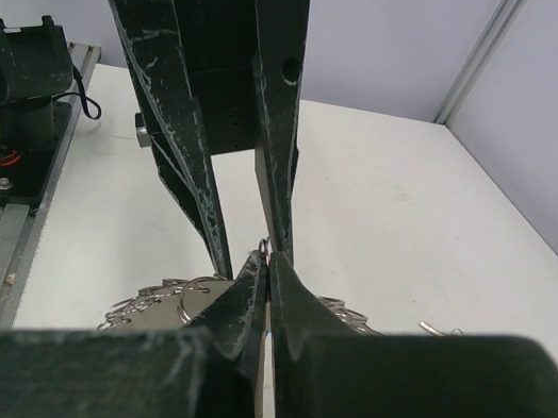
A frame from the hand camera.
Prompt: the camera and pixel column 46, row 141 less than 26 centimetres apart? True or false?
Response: False.

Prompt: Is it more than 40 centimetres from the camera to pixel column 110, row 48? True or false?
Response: True.

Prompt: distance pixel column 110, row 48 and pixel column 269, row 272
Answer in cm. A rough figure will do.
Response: ~73 centimetres.

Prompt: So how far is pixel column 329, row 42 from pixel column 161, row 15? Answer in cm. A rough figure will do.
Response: ~71 centimetres.

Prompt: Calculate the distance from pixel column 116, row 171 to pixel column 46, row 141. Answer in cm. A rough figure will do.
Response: ~8 centimetres.

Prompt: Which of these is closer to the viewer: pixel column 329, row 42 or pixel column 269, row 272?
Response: Pixel column 269, row 272.

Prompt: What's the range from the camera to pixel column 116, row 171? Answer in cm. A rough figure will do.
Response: ~50 centimetres.

